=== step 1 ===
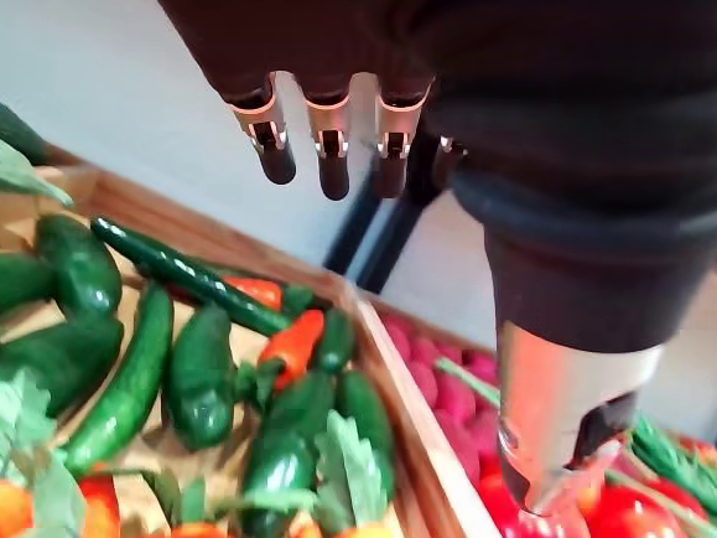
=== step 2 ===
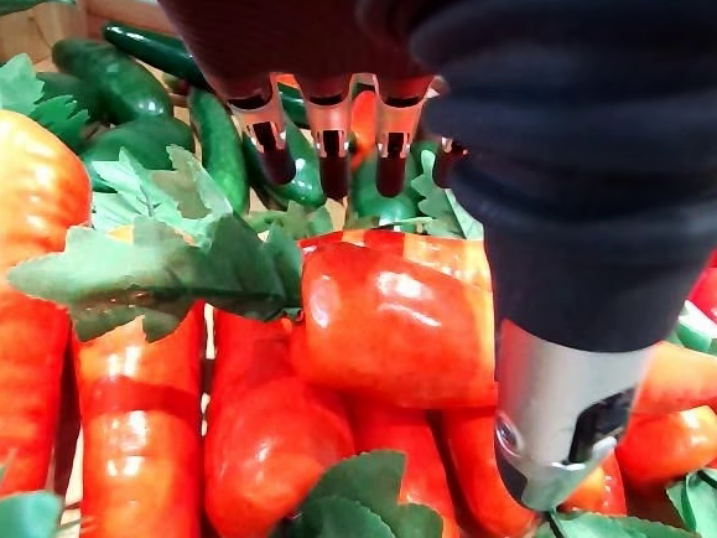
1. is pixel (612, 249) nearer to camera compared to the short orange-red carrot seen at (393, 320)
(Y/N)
Y
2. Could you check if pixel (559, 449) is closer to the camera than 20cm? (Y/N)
Y
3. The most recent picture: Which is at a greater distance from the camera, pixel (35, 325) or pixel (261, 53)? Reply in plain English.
For pixel (35, 325) versus pixel (261, 53), the deeper object is pixel (35, 325).
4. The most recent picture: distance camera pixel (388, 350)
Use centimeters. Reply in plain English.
Pixel (388, 350) appears at a camera distance of 10.7cm.
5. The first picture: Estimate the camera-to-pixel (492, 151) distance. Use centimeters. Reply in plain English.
The range from the camera to pixel (492, 151) is 5.9cm.
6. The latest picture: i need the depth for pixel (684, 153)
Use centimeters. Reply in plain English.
The camera sees pixel (684, 153) at a depth of 4.5cm.
